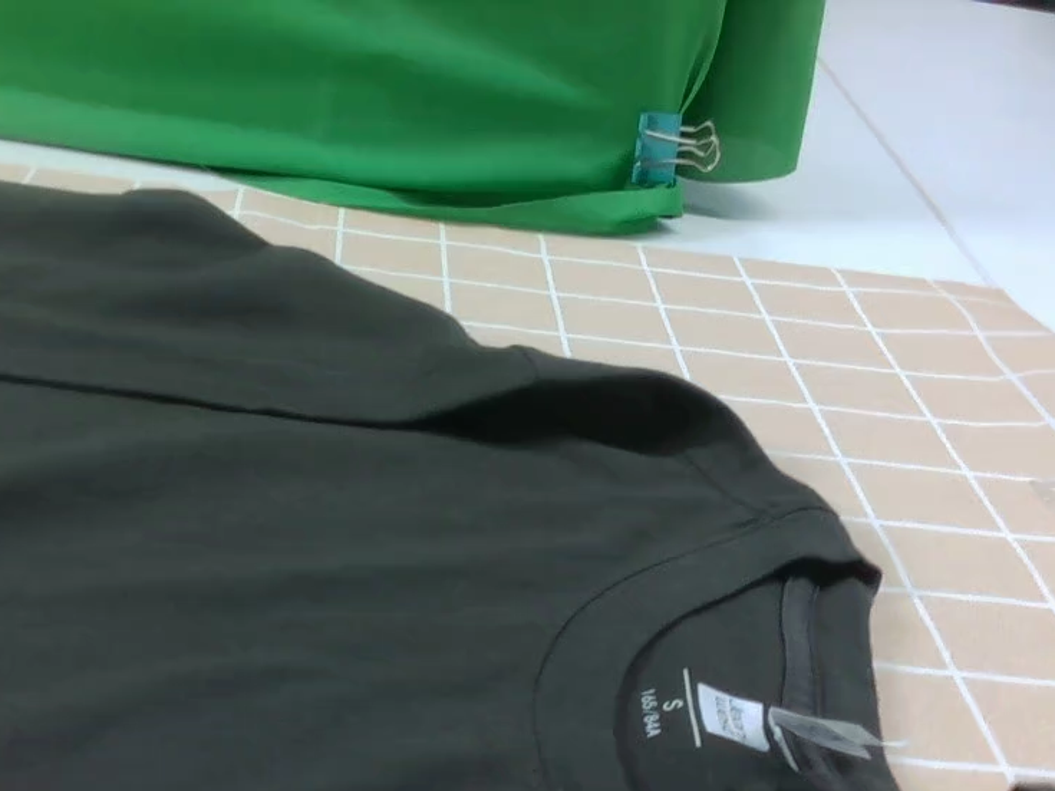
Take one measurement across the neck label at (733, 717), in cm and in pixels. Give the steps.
Real size ≈ 1.9 cm
Endpoints: (698, 706), (765, 728)
Size in pixels = √((765 - 698)² + (728 - 706)²) = 71 px
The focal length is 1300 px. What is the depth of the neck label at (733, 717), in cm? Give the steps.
Depth = focal length · real size / size in pixels = 1300 · 1.9 / 71 = 34.8 cm
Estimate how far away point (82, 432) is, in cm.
42.9
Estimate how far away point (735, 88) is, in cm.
62.9
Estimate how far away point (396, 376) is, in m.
0.481
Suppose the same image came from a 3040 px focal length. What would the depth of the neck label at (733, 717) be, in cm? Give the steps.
Depth = focal length · real size / size in pixels = 3040 · 1.9 / 71 = 81.4 cm
